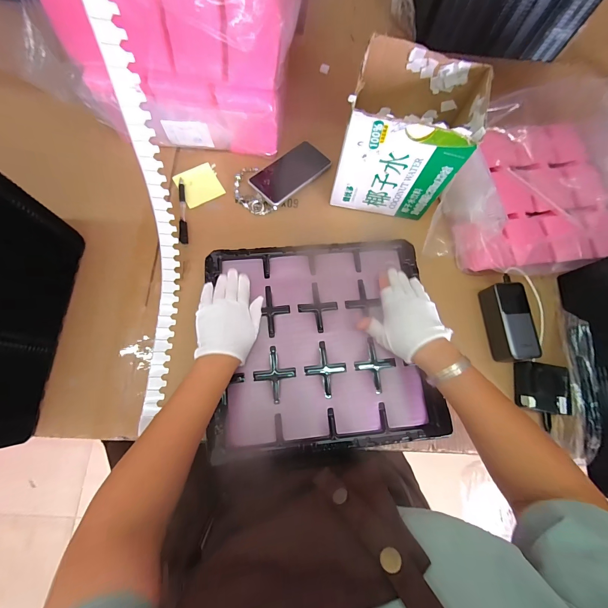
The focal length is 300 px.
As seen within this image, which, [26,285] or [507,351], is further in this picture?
[507,351]

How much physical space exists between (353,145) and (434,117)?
0.19 m

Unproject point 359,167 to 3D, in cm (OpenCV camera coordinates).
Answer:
(8.9, -22.0, 48.6)

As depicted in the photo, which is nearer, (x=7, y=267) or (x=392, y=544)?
(x=392, y=544)

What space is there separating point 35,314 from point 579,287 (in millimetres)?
895

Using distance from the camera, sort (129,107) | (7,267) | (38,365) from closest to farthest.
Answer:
(129,107) < (7,267) < (38,365)

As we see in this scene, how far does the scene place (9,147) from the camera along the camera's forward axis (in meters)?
0.67

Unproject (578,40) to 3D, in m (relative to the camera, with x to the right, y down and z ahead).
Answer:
(0.686, -0.658, 0.752)

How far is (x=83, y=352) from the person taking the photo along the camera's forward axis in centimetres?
49.1

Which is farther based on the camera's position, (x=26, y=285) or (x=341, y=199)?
(x=341, y=199)

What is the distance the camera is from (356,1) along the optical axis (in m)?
0.76

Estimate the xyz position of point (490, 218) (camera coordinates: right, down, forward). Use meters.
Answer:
(0.308, -0.140, 0.497)

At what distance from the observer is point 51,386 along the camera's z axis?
470mm

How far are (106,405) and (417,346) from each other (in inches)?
19.24

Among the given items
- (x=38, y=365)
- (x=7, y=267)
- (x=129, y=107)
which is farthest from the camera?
(x=38, y=365)

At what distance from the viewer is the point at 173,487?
343 millimetres

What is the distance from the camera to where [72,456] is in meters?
1.15

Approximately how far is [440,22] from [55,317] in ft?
3.13

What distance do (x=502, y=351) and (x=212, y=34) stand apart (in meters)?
0.66

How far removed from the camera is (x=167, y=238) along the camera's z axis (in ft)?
1.60

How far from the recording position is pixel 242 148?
58.6cm

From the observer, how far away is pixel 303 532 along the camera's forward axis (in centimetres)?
27.9

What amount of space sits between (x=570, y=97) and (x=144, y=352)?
2.992 ft
